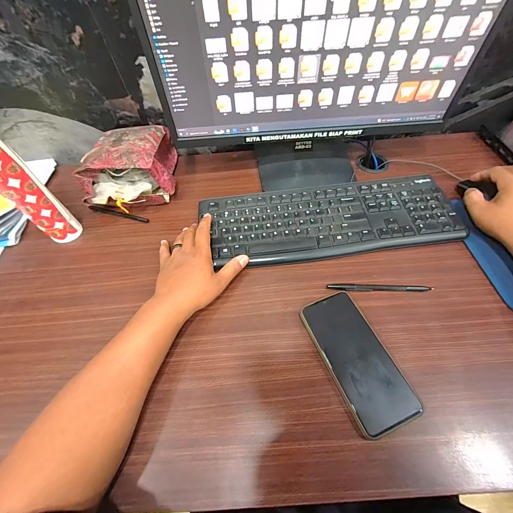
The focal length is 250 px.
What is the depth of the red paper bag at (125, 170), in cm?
49.9
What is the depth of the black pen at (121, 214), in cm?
49.6
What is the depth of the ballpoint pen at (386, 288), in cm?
37.8
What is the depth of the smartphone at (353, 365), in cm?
32.5
